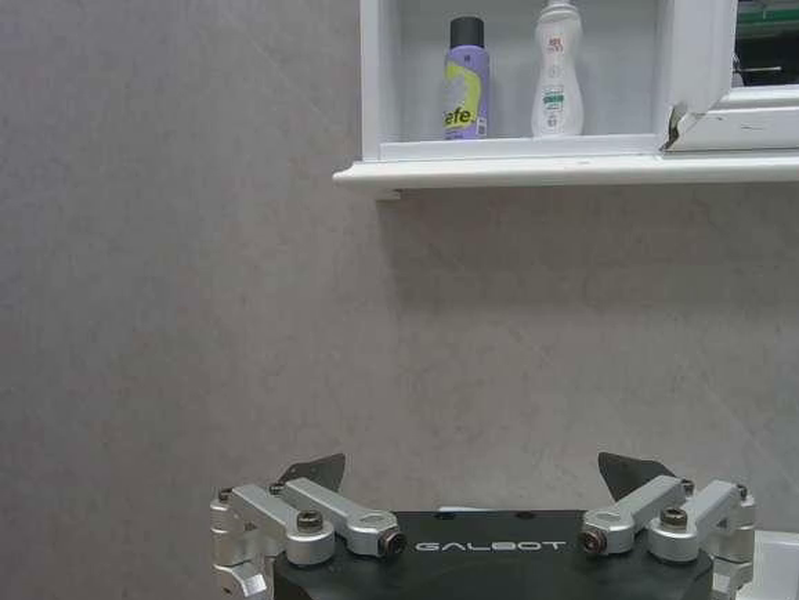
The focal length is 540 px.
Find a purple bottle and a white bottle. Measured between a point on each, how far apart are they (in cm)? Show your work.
Purple bottle: at (467, 75), depth ≈ 52.7 cm
White bottle: at (557, 114), depth ≈ 49.8 cm
Offset across the image ≈ 9.6 cm
Depth offset = 52.7 − 49.8 = 2.9 cm
Total distance = √(offset across the image² + depth offset²) = √(9.6² + 2.9²) = 10.0 cm
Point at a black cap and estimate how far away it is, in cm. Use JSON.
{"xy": [467, 28], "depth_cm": 52.6}
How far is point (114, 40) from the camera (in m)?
0.649
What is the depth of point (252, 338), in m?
0.673
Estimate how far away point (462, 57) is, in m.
0.527
